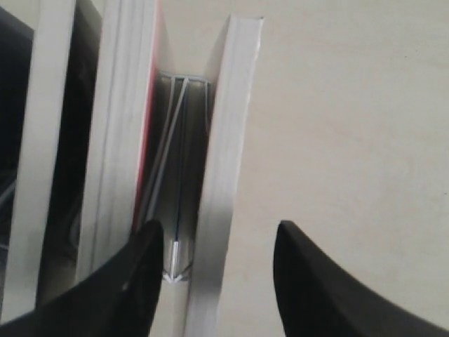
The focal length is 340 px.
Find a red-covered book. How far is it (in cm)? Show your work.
Pixel: (127, 105)
Endpoints: (90, 138), (141, 144)
Size in pixels = √((141 - 90)² + (144 - 138)²) = 51 px
Actual size ≈ 1.7 cm
Distance = focal length · actual size / size in pixels = 340 · 1.7 / 51 = 11.3 cm
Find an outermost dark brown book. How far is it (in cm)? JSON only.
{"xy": [226, 140], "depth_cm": 11.7}
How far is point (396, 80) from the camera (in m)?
0.330
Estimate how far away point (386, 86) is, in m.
0.330
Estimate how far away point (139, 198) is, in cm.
12.4
